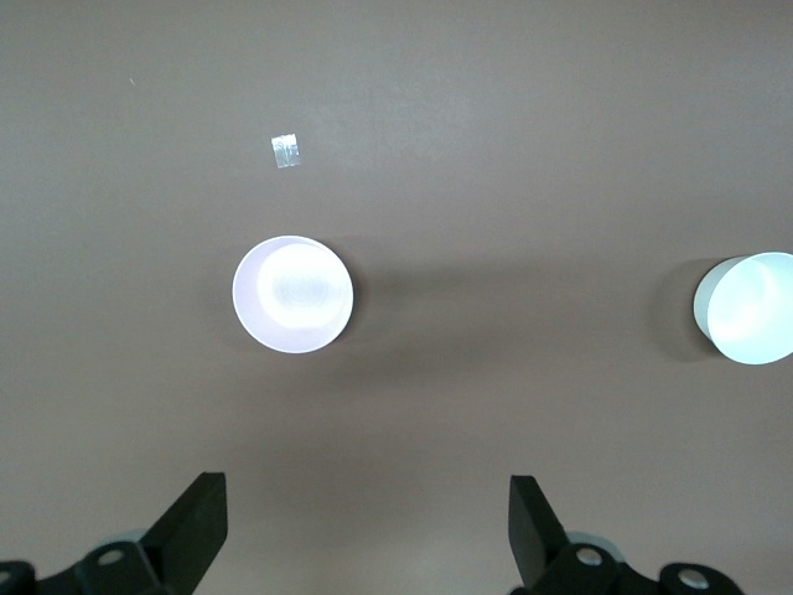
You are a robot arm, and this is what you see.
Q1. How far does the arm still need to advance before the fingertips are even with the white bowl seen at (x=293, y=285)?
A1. It's 35.2 centimetres.

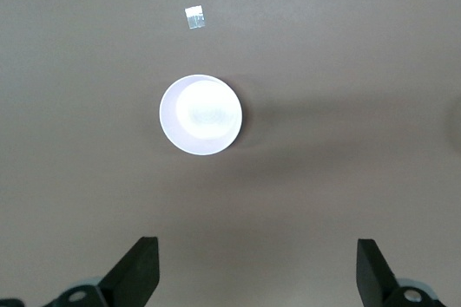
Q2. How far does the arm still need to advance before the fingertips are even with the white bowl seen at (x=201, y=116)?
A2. It's 36.5 centimetres.

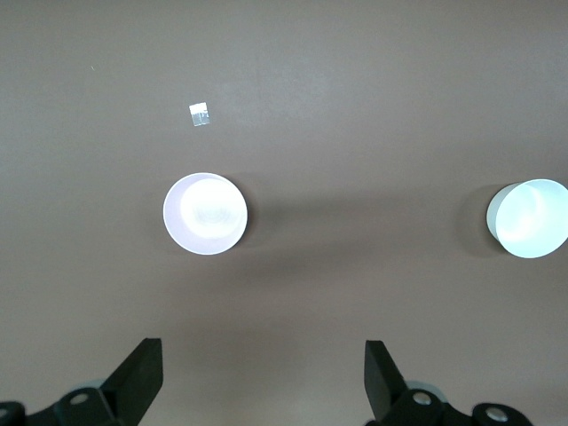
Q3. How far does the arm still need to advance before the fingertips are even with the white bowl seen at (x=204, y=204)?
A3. It's 36.4 centimetres.

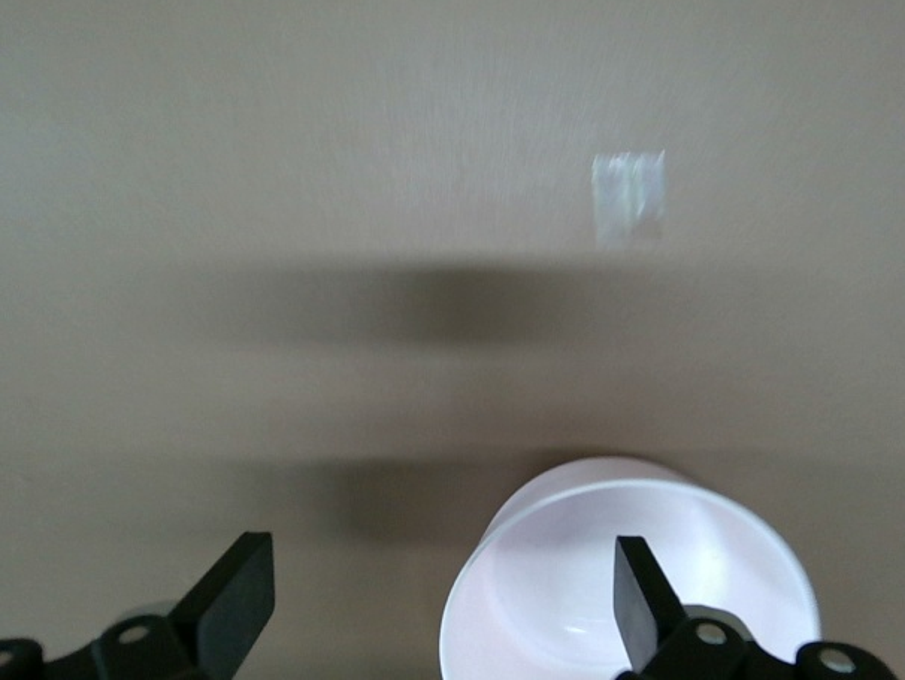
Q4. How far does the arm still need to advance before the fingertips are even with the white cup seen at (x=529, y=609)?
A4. It's 5.7 centimetres.

